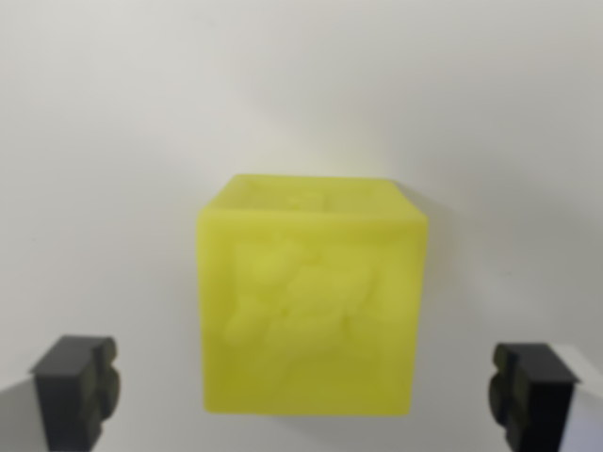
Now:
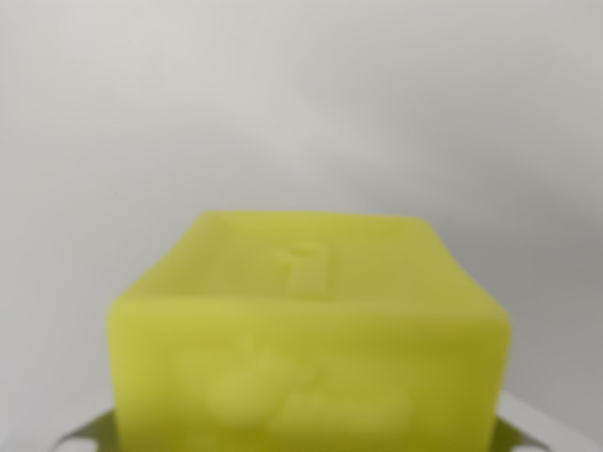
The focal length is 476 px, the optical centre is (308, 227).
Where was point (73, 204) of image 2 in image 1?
out of view
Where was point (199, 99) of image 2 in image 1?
[148, 105]
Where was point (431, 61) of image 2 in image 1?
[489, 49]
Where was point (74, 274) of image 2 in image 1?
out of view
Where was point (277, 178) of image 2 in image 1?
hidden
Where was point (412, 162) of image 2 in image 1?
[457, 195]
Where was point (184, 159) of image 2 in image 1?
[128, 191]
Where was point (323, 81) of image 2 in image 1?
[329, 78]
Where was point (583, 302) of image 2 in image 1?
out of view
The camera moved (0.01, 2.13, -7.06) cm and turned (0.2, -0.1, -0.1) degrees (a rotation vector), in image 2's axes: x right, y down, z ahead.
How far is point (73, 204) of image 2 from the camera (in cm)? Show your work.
Match in image 1: out of view, so can't triangulate
Depth by eye ≈ 23.9 cm
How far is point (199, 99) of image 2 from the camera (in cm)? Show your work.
Match in image 1: (148, 105)
Lens distortion: small
Corrected for the turn = (148, 105) rotated by (-0.2, 0.1, 0.1) degrees = (149, 107)
Parallax in x = 149 − 199 = -50 px
Pixels from centre = 149 − 308 = -159 px
Depth = (focal length × move right − pixels from centre × move ahead) / parallax = (476 × 0.01 − (-159) × (-7.06)) / (-50) = (4.76 − 1122.54) / (-50) = -1117.78 / (-50) = 22.4 cm
